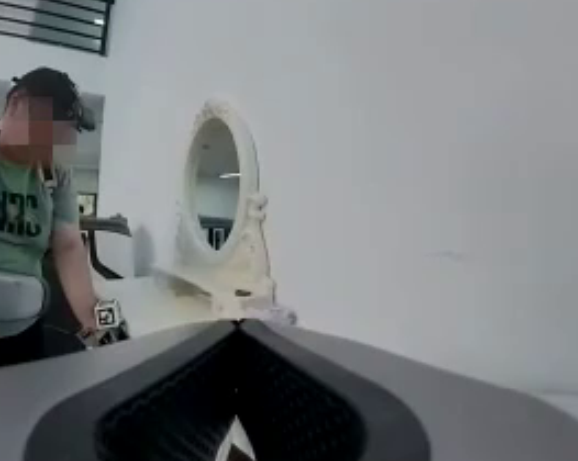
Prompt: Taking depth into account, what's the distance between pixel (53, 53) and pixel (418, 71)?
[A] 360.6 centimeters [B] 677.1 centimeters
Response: [A]

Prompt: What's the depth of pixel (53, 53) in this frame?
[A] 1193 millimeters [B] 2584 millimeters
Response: [B]

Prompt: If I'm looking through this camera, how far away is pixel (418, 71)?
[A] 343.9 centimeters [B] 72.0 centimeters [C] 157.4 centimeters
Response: [B]

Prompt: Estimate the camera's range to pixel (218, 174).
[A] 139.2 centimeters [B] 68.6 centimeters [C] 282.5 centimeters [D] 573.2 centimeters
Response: [A]

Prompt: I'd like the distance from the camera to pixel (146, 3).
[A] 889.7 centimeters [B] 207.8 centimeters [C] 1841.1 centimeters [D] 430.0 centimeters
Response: [B]

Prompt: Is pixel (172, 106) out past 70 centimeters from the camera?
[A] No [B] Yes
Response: [B]

